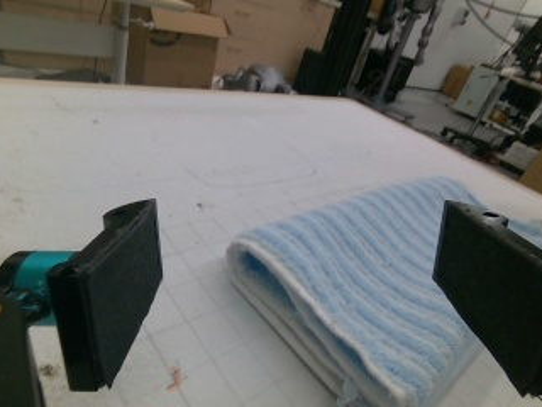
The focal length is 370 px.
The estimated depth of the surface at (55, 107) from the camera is 0.35 meters.
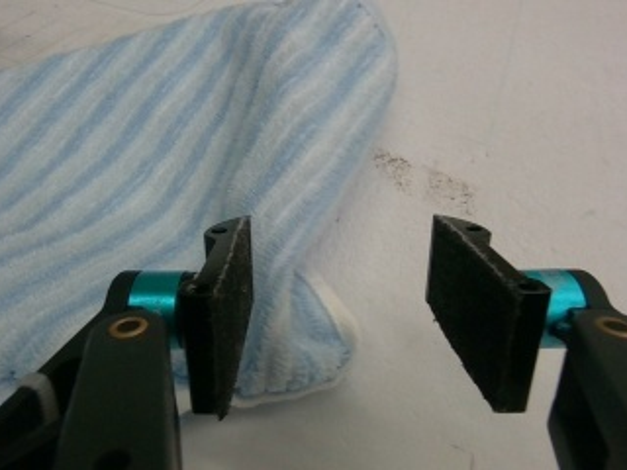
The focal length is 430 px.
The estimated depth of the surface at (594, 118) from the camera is 0.24 meters.
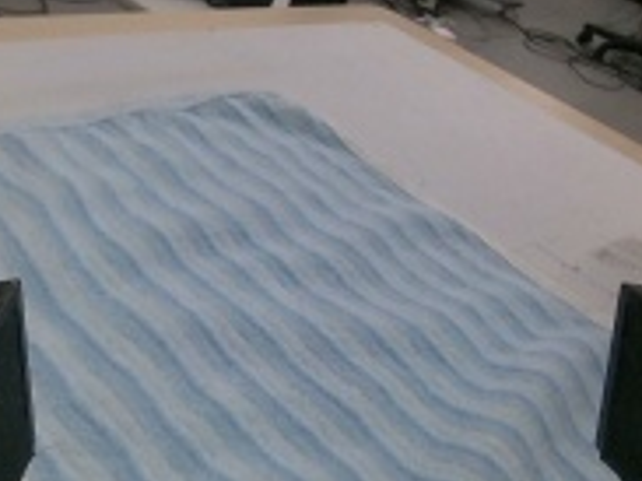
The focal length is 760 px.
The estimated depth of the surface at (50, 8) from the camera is 2.14 meters.
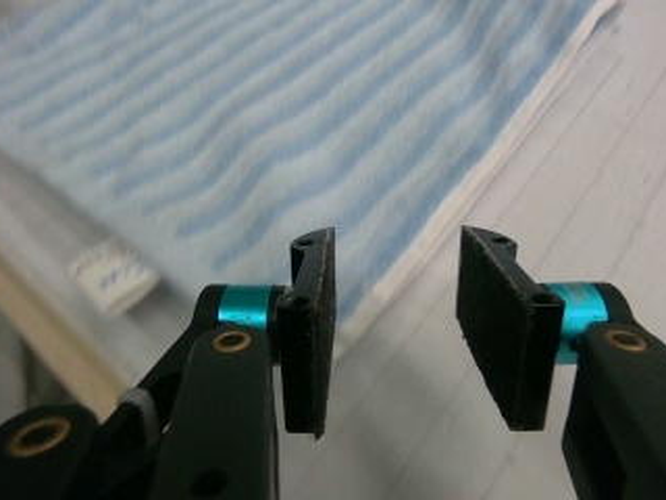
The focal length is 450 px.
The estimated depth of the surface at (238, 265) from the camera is 0.16 meters.
